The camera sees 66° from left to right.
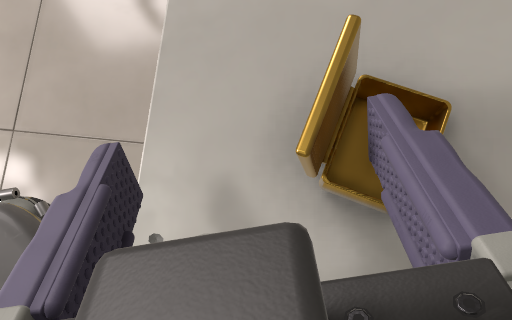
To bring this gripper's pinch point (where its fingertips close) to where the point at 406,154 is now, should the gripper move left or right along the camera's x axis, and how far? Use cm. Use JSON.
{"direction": "right", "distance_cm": 4.7}

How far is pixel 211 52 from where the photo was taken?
240 millimetres

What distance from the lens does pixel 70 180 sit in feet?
3.39

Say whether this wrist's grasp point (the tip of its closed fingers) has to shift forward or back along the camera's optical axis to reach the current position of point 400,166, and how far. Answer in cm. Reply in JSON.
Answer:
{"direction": "back", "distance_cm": 4.6}

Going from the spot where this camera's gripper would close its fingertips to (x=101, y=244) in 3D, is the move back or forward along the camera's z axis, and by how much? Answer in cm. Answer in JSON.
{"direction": "back", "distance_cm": 3.3}

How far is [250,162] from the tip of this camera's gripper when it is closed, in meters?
0.07

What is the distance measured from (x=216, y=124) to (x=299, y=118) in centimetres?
4.8

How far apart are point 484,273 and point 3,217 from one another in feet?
2.87

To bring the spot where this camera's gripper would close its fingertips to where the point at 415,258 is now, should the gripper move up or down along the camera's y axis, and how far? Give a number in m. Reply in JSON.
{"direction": "down", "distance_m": 0.032}

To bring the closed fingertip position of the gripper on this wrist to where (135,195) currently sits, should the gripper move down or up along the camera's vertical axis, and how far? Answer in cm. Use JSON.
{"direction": "down", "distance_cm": 1.9}

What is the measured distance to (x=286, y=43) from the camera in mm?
236

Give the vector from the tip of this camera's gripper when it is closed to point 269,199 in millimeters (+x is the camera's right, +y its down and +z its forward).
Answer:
(11, 26, 63)

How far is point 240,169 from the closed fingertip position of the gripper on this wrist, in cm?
6.9

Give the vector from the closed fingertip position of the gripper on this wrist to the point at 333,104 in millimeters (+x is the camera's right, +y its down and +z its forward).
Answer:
(34, -17, -3)

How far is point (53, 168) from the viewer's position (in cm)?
104.3

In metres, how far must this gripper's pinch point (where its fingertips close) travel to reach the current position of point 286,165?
0.07

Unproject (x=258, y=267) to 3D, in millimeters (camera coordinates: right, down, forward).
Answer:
(0, 14, 50)

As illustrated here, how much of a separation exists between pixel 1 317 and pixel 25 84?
3.880ft

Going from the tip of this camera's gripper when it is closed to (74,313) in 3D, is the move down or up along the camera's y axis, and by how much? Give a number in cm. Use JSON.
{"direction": "down", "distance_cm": 4.5}

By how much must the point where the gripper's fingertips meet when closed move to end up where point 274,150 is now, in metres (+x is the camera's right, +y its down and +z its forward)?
(0.014, -0.001, 0.068)
